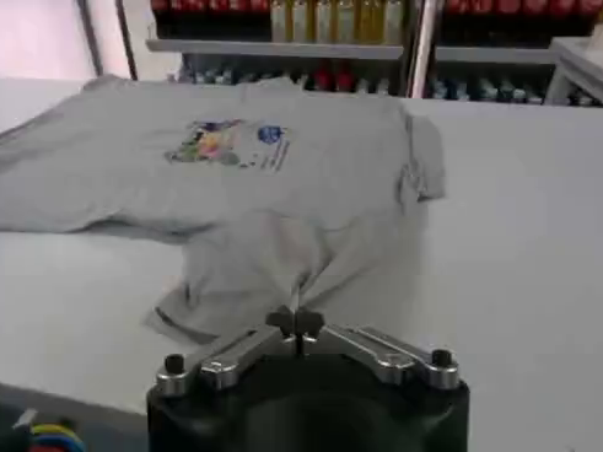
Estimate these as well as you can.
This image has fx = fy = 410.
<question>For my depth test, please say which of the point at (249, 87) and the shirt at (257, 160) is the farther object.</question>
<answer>the point at (249, 87)</answer>
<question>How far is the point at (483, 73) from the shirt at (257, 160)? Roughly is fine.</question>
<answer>1281 millimetres</answer>
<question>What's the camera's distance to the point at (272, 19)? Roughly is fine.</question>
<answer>1362 millimetres</answer>
